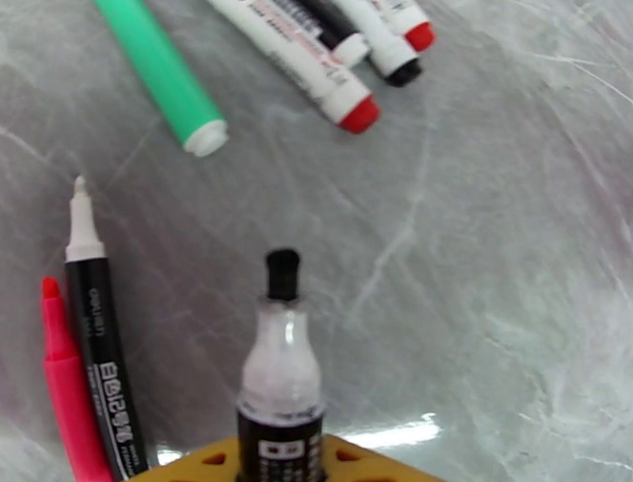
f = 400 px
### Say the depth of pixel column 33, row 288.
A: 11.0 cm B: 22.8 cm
A: 11.0 cm

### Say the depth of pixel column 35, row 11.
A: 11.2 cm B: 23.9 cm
A: 11.2 cm

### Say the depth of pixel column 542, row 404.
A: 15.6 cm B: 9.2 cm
A: 15.6 cm

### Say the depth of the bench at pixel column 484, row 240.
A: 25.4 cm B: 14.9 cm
B: 14.9 cm

